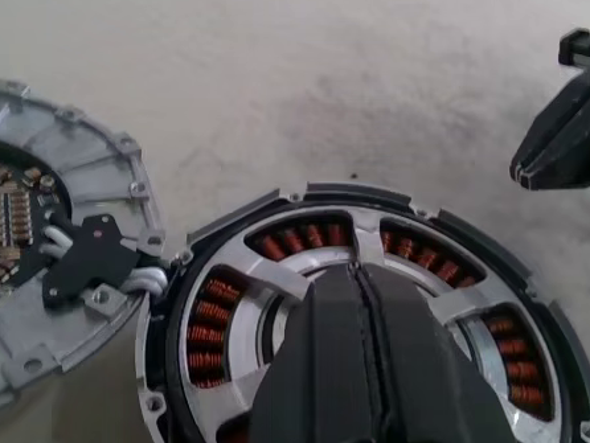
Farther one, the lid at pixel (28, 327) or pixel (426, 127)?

pixel (426, 127)

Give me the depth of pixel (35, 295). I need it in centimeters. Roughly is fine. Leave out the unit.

10

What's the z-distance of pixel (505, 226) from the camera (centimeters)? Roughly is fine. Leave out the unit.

19

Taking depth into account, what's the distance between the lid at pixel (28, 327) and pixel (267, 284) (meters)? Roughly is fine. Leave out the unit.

0.05

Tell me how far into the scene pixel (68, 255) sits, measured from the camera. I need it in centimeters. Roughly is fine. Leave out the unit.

11

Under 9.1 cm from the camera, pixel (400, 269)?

nope

